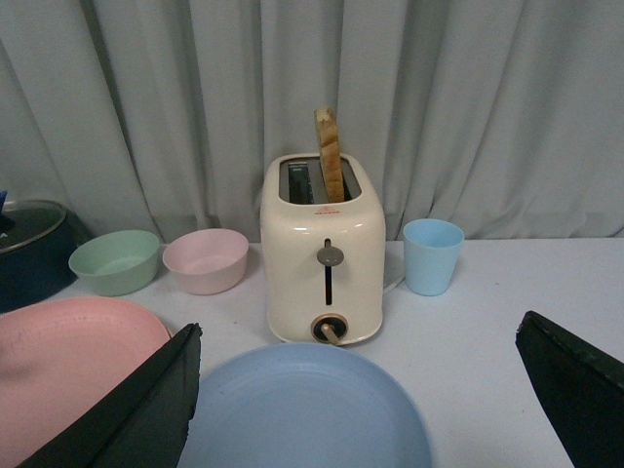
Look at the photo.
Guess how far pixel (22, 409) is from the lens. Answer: 38.1 centimetres
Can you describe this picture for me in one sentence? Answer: A cream toaster with a slice of bread sticking out stands on a white table among pastel plates, bowls and a cup, with a dark pot at the left and a grey curtain behind.
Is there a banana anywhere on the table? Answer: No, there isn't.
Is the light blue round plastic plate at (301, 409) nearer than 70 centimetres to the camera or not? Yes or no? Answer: yes
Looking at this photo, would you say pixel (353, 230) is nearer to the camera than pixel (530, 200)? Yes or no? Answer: yes
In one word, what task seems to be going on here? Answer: Toasting
